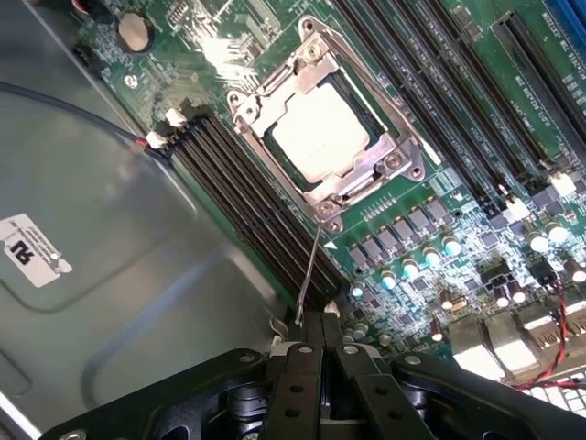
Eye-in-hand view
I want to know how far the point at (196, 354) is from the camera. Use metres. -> ~0.177 metres.
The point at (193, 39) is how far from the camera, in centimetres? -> ~20.3 centimetres.
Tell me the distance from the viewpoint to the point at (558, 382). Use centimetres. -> ~17.3 centimetres.
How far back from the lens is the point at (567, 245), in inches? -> ~7.3 inches.
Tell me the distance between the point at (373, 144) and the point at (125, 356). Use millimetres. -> ~153 millimetres.
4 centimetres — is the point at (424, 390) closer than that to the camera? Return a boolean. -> False
